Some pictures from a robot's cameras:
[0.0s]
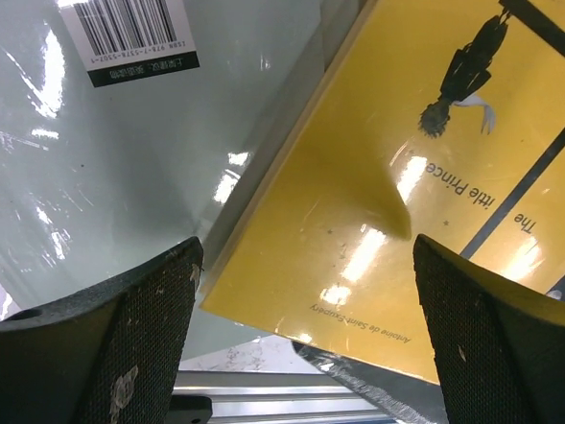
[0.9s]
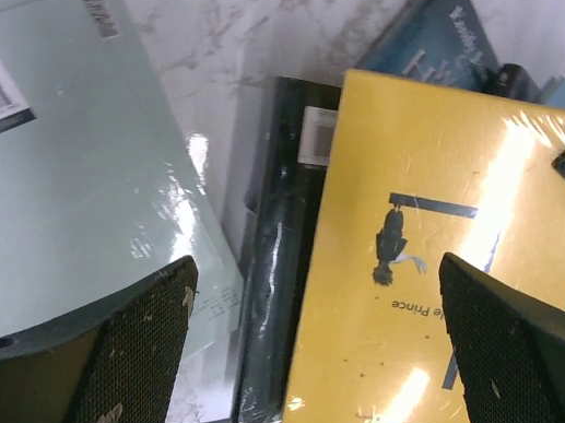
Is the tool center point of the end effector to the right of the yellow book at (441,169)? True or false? False.
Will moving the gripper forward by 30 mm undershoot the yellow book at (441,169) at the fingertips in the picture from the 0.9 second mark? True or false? True.
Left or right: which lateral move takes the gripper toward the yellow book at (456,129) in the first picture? right
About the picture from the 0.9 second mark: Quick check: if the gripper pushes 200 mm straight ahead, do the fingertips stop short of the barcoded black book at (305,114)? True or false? False.
